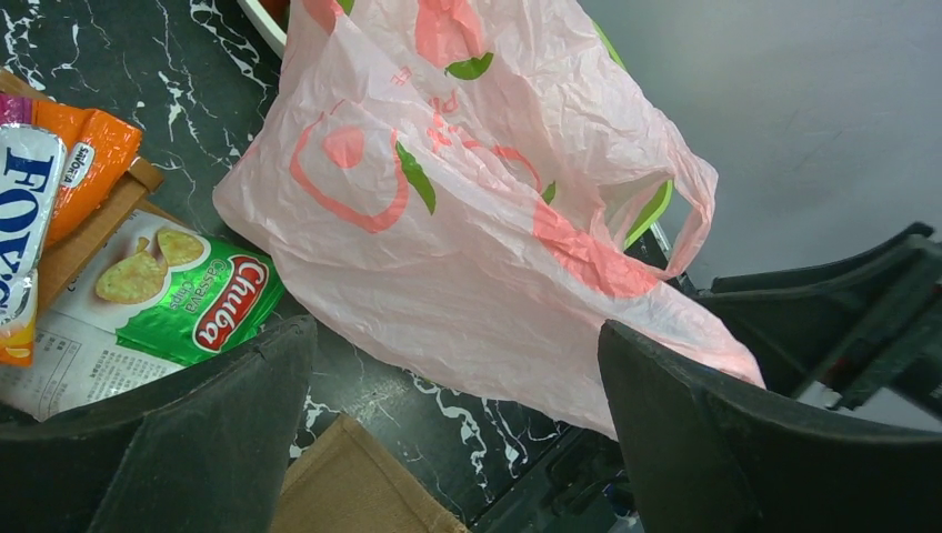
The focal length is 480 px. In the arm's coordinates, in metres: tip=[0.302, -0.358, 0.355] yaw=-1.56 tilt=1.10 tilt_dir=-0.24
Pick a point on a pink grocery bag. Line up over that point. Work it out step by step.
Pink grocery bag: pixel (442, 182)
Going straight down, the gripper lands at: (295, 342)
Gap right in the image ≈ 0.030 m
Gap up in the image ≈ 0.077 m
Image right, in the arm's axes = (cos(yaw), sin(yaw)) = (cos(-1.56), sin(-1.56)) = (0.011, -1.000)
Image up, in the arm's axes = (-sin(yaw), cos(yaw)) = (1.000, 0.011)
Move = gap right × image right + gap up × image up = 0.030 × (0.011, -1.000) + 0.077 × (1.000, 0.011) = (0.077, -0.029) m
Target = tip + move = (0.302, -0.358) + (0.077, -0.029) = (0.379, -0.387) m
Length of the move = √(0.077² + (-0.029)²) = 0.082 m
Lined up to begin with (within 0.02 m)? 0.082 ≥ 0.02, so no
